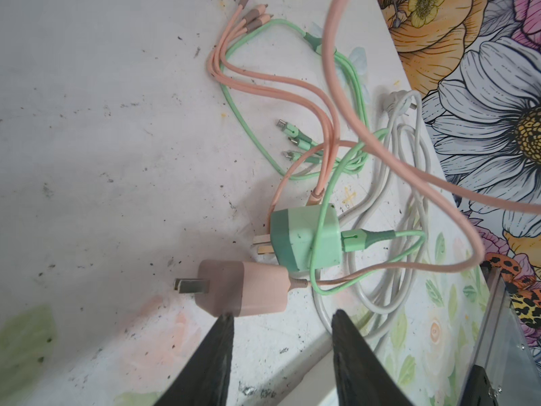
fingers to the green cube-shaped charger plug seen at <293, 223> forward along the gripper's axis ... 6.5 cm.
